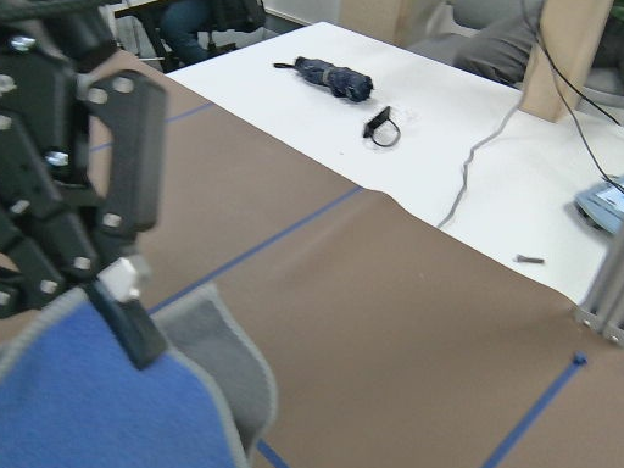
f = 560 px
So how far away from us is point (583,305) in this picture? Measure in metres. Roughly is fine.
0.67 m
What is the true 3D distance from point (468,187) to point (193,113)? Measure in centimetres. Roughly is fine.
54 cm
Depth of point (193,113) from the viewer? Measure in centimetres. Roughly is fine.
109 cm
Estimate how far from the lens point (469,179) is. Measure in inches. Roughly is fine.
42 in
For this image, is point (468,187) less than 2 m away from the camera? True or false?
True
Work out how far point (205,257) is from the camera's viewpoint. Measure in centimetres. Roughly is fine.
77 cm
